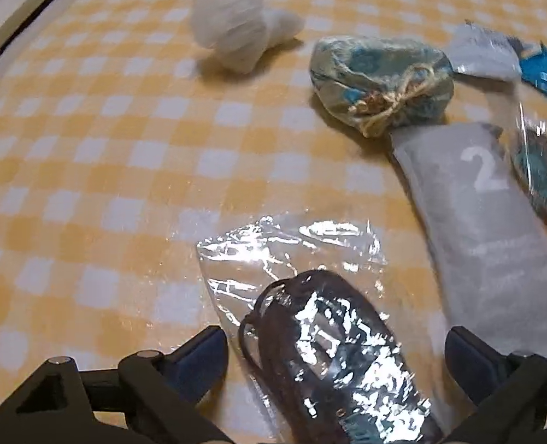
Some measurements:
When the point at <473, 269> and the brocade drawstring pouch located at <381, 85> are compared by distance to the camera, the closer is the point at <473, 269>.
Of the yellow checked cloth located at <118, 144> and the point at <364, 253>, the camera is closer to the point at <364, 253>.
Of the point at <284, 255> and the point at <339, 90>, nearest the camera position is the point at <284, 255>.
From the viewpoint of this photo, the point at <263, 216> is 19.7 cm away.
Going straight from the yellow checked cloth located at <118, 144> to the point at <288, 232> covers 11.7 cm.
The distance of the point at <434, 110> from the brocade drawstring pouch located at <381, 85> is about 3.8 cm.
